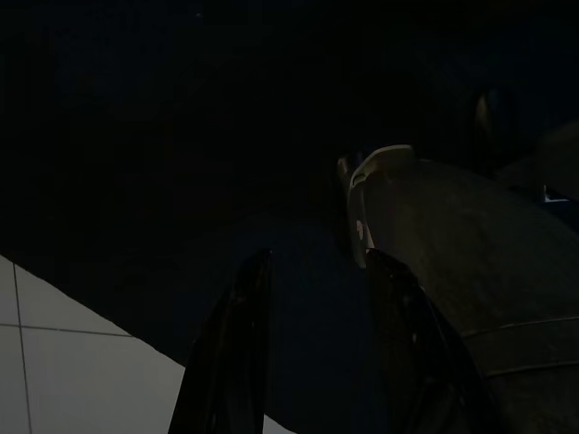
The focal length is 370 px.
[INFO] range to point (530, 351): 0.096 m
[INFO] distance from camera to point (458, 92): 0.535 m
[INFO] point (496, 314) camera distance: 0.105 m
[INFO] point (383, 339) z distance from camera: 0.094 m
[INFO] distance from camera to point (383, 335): 0.093 m
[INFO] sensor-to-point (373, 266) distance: 0.103 m
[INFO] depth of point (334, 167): 0.538 m
